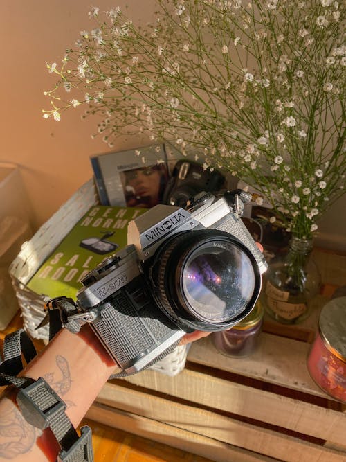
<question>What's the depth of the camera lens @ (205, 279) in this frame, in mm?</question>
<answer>356mm</answer>
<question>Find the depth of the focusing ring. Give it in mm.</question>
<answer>336mm</answer>
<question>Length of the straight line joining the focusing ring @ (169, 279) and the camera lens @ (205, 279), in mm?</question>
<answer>30mm</answer>
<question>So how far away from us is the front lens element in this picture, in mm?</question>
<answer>359mm</answer>
